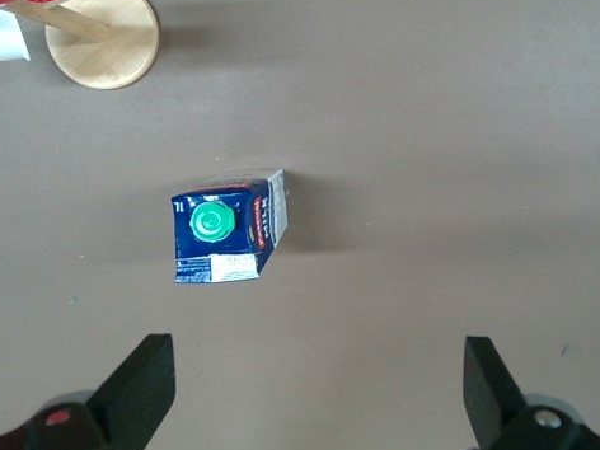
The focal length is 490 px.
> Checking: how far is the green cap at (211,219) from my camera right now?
about 15.7 in
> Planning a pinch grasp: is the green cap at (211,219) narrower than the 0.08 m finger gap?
yes
